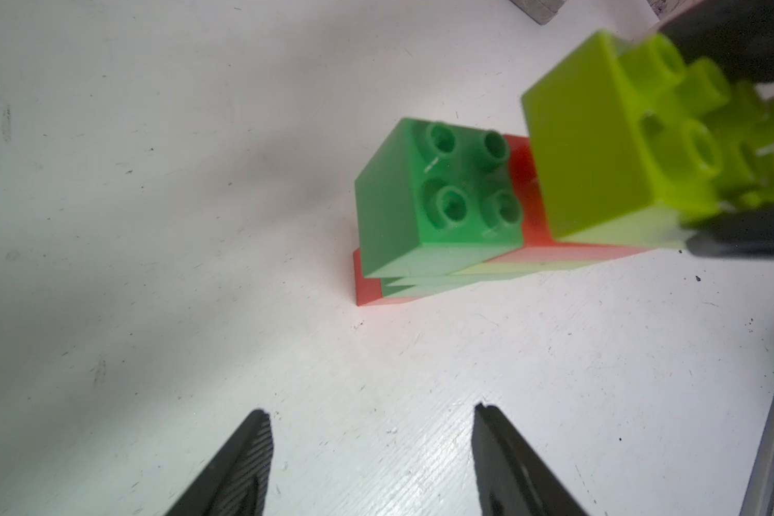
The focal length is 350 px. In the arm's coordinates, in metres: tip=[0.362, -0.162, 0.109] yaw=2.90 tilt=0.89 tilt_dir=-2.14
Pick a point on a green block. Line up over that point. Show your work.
Green block: pixel (425, 202)
Going straight down, the gripper lands at: (307, 397)
Gap right in the picture ≈ -0.002 m
Gap up in the picture ≈ 0.048 m
Picture right, in the arm's axes = (cos(yaw), sin(yaw)) = (cos(2.90), sin(2.90)) = (-0.971, 0.239)
Picture up, in the arm's axes = (-sin(yaw), cos(yaw)) = (-0.239, -0.971)
Move = gap right × picture right + gap up × picture up = -0.002 × (-0.971, 0.239) + 0.048 × (-0.239, -0.971) = (-0.010, -0.047) m
Goal = tip + move = (0.362, -0.162) + (-0.010, -0.047) = (0.352, -0.209) m
Length of the move = √((-0.010)² + (-0.047)²) = 0.048 m
Lined up before the move (within 0.02 m)? 0.048 ≥ 0.02, so no
